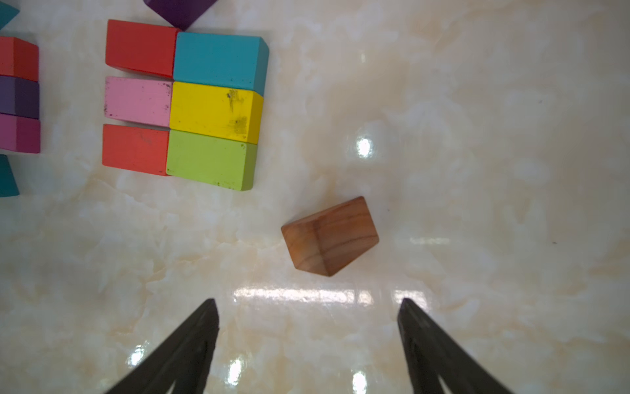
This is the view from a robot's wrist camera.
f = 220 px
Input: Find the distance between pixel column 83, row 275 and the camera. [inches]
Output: approximately 8 in
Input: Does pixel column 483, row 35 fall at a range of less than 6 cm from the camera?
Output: no
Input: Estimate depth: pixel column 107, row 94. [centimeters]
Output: approximately 16 cm
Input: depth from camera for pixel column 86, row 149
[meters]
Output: approximately 0.19 m
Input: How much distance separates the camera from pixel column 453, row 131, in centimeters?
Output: approximately 13 cm
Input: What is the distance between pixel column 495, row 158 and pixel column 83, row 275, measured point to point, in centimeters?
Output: approximately 33 cm
